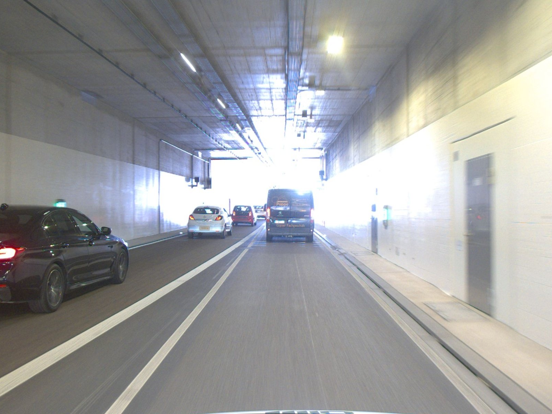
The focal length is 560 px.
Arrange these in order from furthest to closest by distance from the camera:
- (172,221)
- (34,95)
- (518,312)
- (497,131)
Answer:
(172,221) → (34,95) → (497,131) → (518,312)

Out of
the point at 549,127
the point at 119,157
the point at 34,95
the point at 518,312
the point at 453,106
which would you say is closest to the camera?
the point at 549,127

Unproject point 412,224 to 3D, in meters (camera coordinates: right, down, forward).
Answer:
(3.16, 0.37, 12.87)

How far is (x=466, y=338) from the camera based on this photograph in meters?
6.55

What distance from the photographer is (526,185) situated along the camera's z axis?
6696 millimetres

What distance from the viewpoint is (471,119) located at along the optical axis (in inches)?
341

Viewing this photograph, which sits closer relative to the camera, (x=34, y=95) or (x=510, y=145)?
(x=510, y=145)

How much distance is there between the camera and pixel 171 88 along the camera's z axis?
17.5 m

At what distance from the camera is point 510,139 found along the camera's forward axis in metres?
7.21

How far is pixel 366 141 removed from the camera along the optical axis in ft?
64.3

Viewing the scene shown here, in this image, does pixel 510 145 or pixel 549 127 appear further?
pixel 510 145

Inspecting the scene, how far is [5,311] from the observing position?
669 cm

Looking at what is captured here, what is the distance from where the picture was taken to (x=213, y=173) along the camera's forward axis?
4626 cm

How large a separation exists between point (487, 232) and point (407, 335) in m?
2.17

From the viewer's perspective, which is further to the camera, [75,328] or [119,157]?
[119,157]

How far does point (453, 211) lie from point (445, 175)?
779mm

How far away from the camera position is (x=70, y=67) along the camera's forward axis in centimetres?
1464

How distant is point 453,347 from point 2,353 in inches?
196

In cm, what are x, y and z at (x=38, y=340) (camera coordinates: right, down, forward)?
(-280, 150, 659)

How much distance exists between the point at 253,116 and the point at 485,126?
16072mm

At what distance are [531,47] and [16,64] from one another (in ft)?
39.4

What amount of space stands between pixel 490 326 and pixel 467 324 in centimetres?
28

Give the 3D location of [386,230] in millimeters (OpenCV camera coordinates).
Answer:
(3223, 646, 16169)
